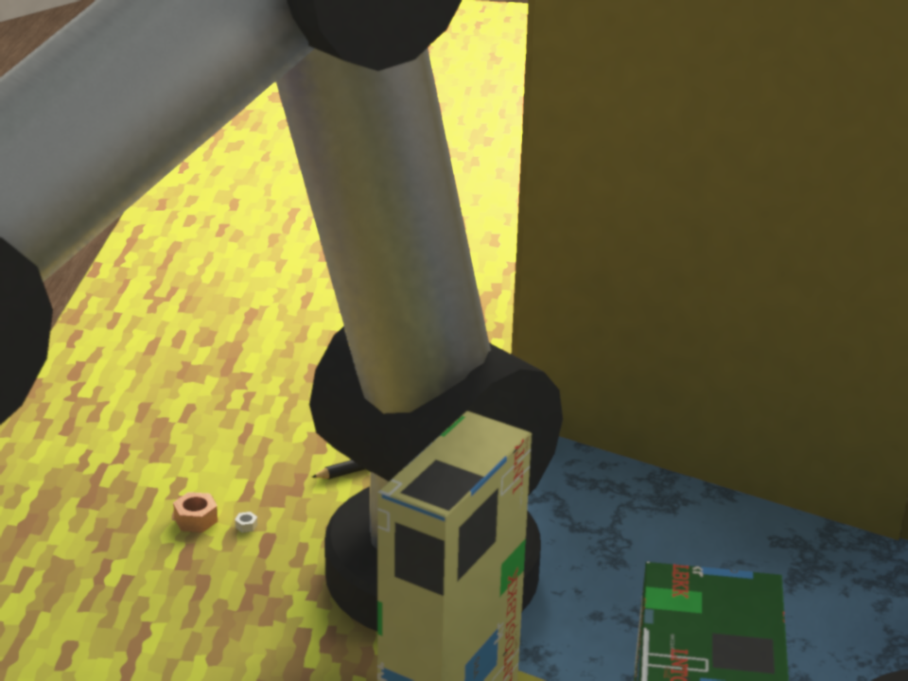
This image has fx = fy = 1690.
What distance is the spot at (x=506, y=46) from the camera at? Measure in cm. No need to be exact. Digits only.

190

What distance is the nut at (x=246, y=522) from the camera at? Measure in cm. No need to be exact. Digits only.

112

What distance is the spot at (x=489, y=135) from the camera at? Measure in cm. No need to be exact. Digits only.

169

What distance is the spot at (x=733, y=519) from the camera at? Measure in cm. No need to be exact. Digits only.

114

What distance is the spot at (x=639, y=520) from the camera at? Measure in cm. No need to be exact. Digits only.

114

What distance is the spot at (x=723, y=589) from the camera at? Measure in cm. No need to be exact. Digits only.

82

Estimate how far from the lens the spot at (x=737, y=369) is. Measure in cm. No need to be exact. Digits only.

113

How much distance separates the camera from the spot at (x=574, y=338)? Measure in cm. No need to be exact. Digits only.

118

